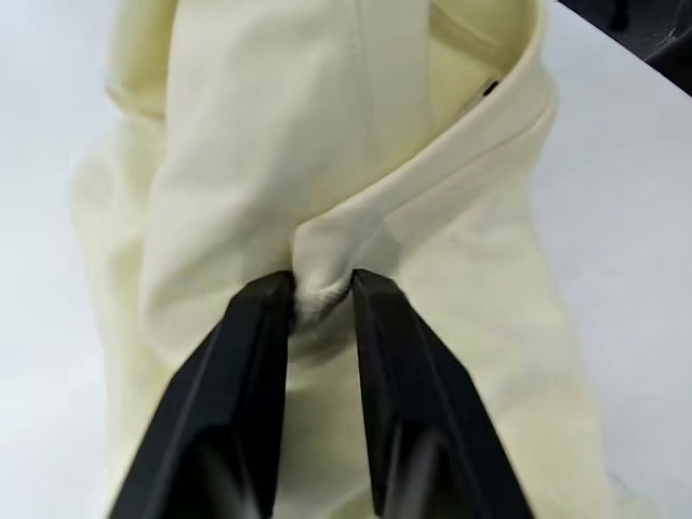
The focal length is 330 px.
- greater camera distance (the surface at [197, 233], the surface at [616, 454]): The surface at [616, 454]
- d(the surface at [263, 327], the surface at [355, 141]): 5.3 centimetres
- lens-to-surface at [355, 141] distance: 8.5 centimetres
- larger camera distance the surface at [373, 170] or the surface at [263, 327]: The surface at [373, 170]
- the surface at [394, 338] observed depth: 6.4 centimetres
